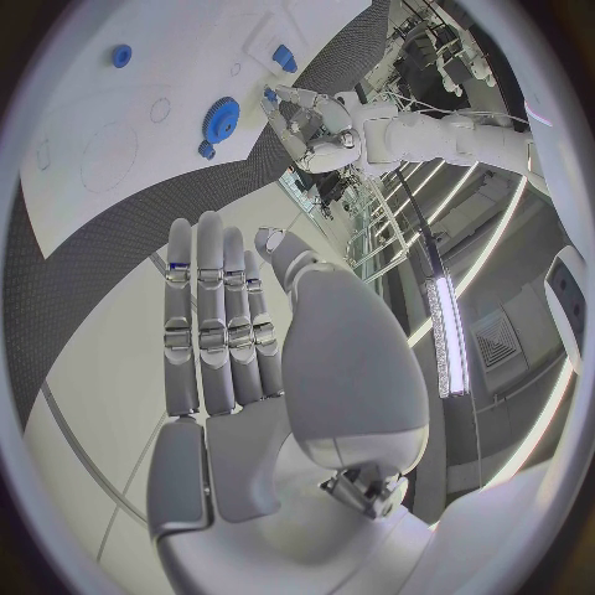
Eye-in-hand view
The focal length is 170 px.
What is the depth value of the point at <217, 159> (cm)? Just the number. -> 24.5
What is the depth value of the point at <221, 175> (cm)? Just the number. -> 29.9
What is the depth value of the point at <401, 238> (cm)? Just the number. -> 104.8
